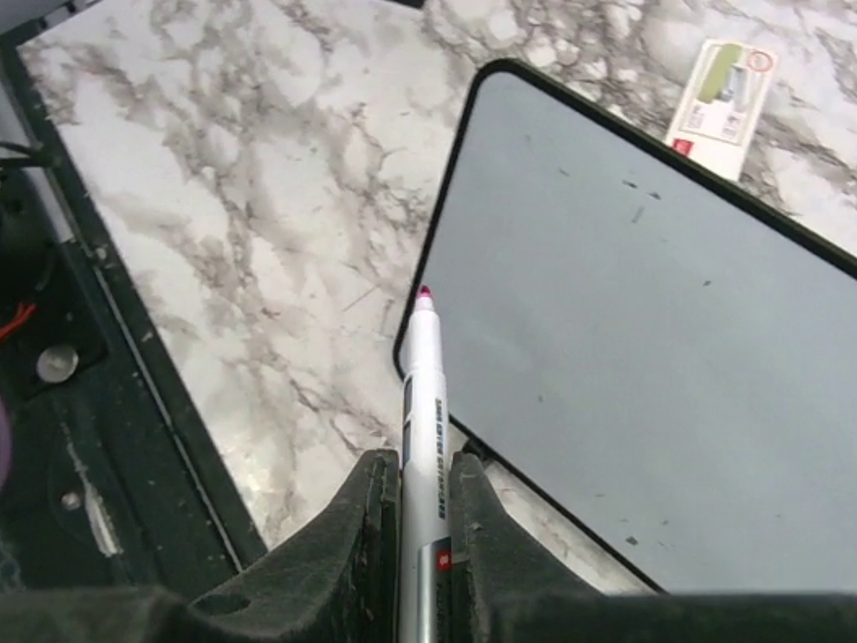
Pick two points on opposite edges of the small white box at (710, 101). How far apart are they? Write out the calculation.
Physical size ≈ 5.2 cm
Endpoints: (684, 92), (758, 118)
Size in pixels = √((758 − 684)² + (118 − 92)²) = 78 px
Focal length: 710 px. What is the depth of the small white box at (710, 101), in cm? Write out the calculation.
Depth = focal length × physical size / size in pixels = 710 × 5.2 / 78 = 47.3 cm
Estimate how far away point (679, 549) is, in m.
0.369
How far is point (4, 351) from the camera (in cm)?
51.3
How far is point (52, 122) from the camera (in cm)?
58.4
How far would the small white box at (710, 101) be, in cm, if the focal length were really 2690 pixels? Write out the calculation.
Depth = focal length × physical size / size in pixels = 2690 × 5.2 / 78 = 179.3 cm
